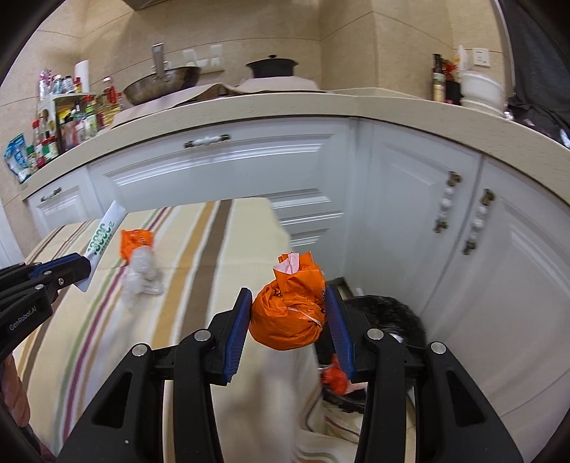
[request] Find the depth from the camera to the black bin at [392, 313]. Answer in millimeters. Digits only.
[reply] 471
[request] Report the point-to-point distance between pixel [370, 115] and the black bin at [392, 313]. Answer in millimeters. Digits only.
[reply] 498
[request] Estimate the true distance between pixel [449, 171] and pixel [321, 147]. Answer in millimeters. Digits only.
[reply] 364
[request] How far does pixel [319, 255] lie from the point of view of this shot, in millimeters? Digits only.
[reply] 801
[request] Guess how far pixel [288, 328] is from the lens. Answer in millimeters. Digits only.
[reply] 104
